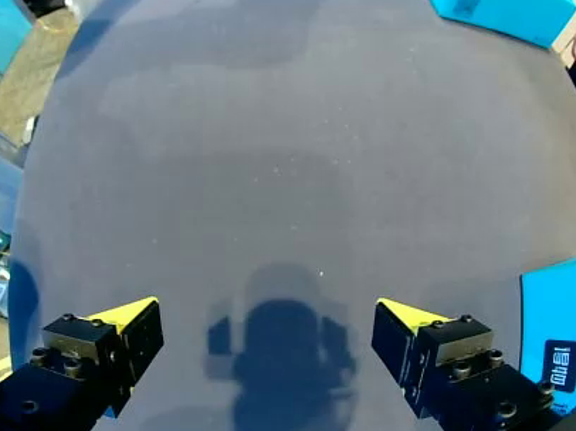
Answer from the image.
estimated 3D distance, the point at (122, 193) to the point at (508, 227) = 0.445 metres.
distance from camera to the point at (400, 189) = 0.294 metres.
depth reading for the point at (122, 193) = 0.290 metres.
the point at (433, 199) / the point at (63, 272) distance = 0.420 metres.
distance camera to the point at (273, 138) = 0.307 metres.
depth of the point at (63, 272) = 0.266 metres.
